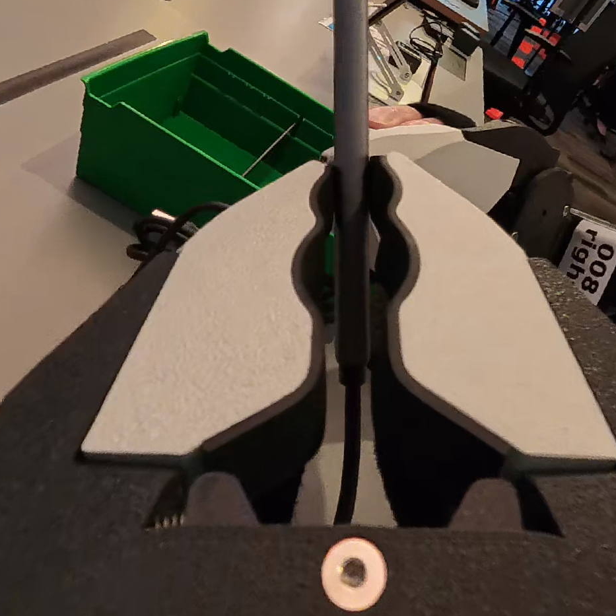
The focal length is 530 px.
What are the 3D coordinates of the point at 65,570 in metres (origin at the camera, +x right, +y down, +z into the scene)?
(-0.022, 0.023, 0.058)

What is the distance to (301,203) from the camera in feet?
0.351

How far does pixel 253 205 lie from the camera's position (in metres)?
0.107

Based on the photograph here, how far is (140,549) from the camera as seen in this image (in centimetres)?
5.9

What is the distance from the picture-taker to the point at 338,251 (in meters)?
0.129

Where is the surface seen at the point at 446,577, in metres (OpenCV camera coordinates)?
(0.014, 0.024, 0.054)

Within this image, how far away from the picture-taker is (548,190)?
22.4 centimetres

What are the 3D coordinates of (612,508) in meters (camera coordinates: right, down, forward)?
(0.034, 0.021, 0.061)

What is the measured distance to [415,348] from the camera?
79 mm

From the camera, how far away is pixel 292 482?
0.403m

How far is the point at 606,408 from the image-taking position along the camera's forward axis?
0.228 ft

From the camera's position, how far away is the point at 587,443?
0.219ft
